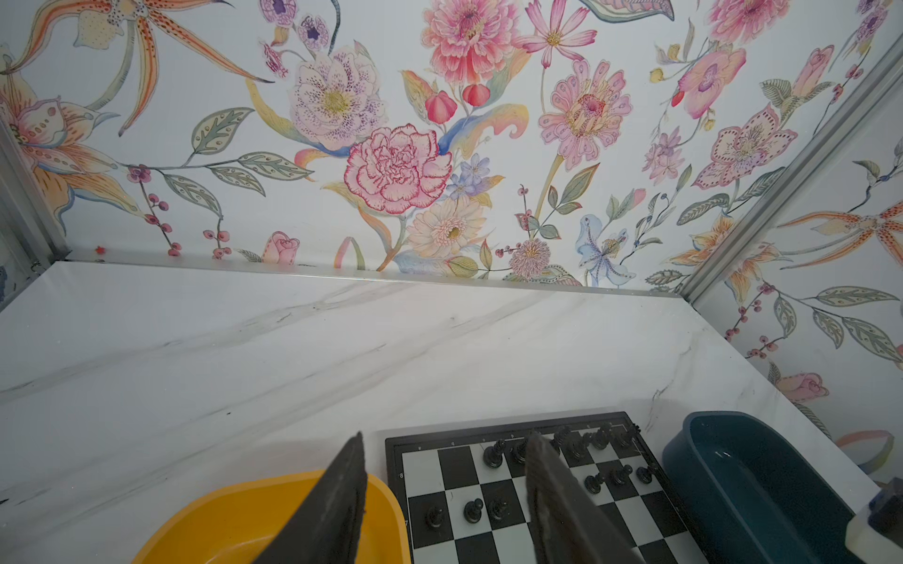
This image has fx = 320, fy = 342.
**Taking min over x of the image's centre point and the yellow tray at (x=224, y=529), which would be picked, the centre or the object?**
the object

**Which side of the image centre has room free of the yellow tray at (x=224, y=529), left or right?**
right

